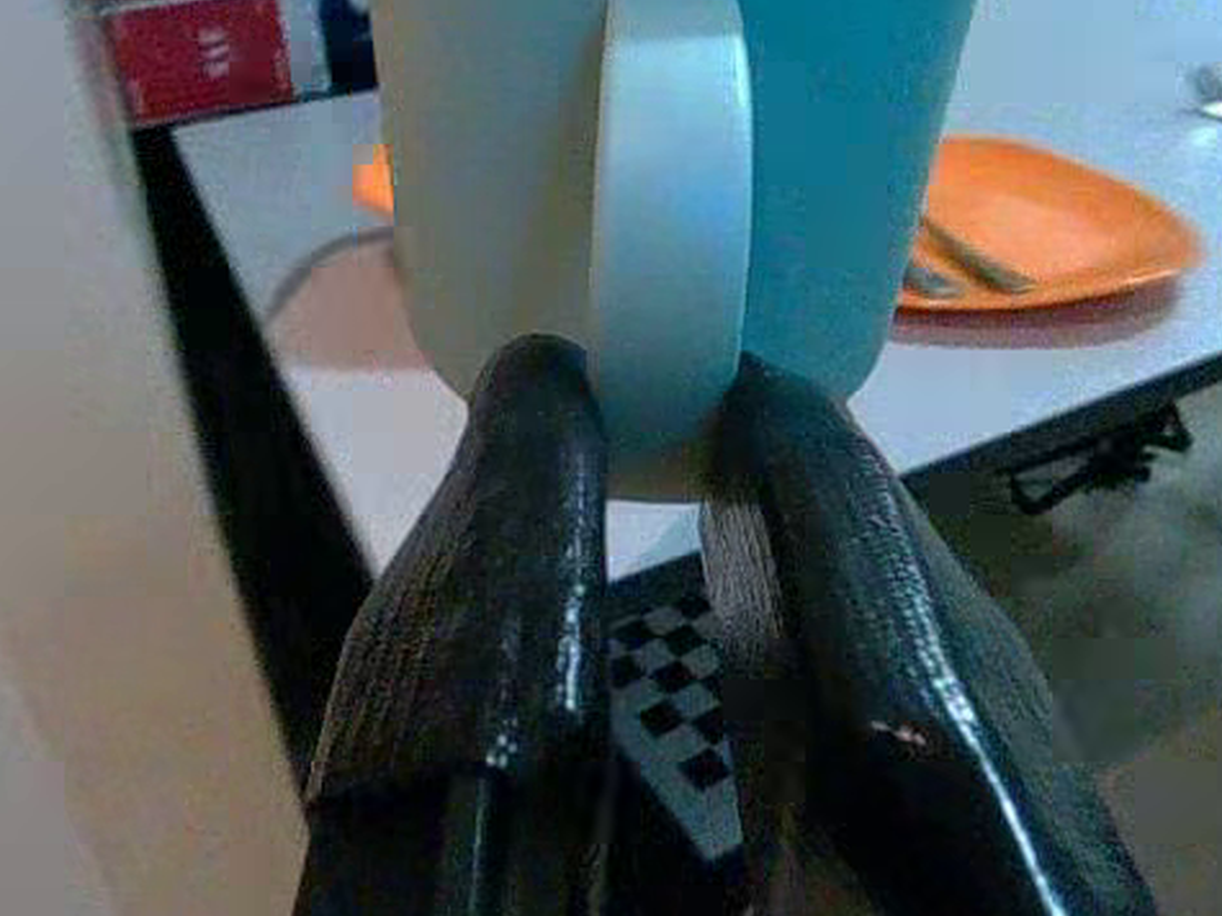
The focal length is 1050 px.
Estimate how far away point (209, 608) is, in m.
0.465
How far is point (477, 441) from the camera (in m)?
0.079
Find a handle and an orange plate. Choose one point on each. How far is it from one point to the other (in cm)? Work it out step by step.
Handle: at (675, 88), depth ≈ 8.6 cm
Orange plate: at (1040, 212), depth ≈ 53.3 cm
Difference across the image ≈ 23.3 cm
Depth difference = 53.3 - 8.6 = 44.7 cm
Total distance = √(difference across the image² + depth difference²) = √(23.3² + 44.7²) = 50.4 cm
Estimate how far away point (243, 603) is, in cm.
48.2
